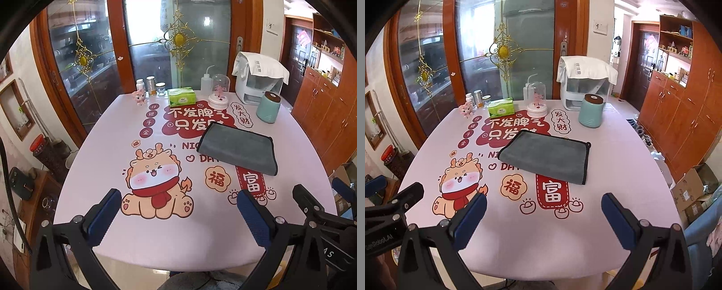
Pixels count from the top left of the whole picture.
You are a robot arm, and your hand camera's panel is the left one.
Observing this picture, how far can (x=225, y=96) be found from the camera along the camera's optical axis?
63.1 cm

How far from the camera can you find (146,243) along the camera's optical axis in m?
0.291

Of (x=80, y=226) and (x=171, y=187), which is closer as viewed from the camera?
(x=80, y=226)

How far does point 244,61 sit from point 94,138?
835mm

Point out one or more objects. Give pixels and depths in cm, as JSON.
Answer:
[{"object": "table", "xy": [156, 241], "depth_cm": 29.6}]

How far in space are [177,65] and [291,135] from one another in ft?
2.521

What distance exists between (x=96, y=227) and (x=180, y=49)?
0.863 meters

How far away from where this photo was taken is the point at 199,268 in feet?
0.797

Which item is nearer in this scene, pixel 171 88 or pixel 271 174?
pixel 271 174

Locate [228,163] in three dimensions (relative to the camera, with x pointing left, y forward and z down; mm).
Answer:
(-172, 442, 42)

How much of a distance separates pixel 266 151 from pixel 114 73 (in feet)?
3.350

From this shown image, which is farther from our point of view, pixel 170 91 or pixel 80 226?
pixel 170 91

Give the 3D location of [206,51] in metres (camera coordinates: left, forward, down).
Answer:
(-0.176, 0.648, -0.597)

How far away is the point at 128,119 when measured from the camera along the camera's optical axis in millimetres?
633

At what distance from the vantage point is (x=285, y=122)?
1.930 ft

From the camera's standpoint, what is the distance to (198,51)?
655mm

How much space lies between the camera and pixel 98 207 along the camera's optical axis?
80 mm

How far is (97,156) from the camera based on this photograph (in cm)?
49.0
